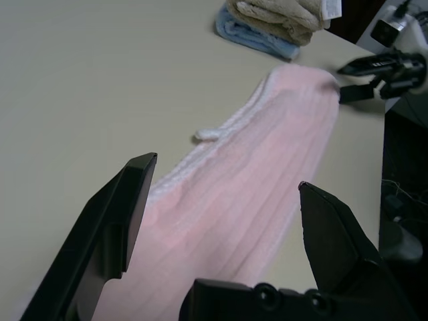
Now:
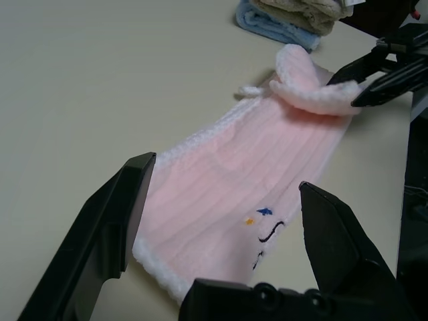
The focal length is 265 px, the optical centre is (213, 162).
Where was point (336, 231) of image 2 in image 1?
on the gripper
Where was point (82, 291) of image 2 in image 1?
on the gripper
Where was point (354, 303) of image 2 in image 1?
on the gripper
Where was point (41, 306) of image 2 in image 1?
on the gripper
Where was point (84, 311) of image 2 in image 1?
on the gripper
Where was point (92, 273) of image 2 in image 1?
on the gripper
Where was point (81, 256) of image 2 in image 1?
on the gripper
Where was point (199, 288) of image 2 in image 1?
on the gripper
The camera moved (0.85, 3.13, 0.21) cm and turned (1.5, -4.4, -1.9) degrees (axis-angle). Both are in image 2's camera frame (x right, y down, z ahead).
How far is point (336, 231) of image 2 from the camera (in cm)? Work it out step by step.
Match in image 1: it moves with the camera, so can't triangulate
Depth ≈ 9.4 cm
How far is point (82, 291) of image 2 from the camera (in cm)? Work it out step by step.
Match in image 1: it moves with the camera, so can't triangulate
Depth ≈ 6.3 cm
